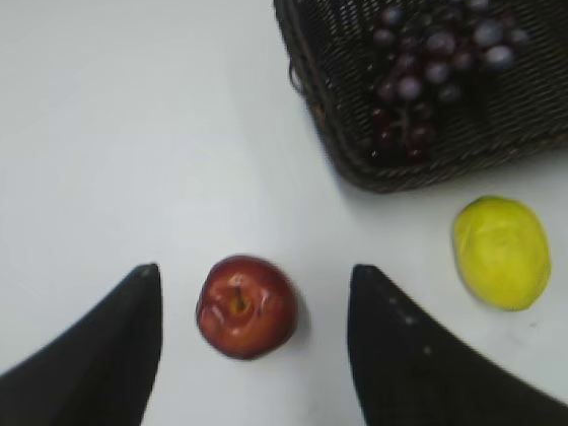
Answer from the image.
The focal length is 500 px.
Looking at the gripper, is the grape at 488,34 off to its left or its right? right
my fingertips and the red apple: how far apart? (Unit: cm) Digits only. 21.8
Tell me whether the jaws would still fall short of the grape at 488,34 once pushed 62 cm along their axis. no
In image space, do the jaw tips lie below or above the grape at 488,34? below
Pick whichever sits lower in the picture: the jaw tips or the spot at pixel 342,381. the spot at pixel 342,381
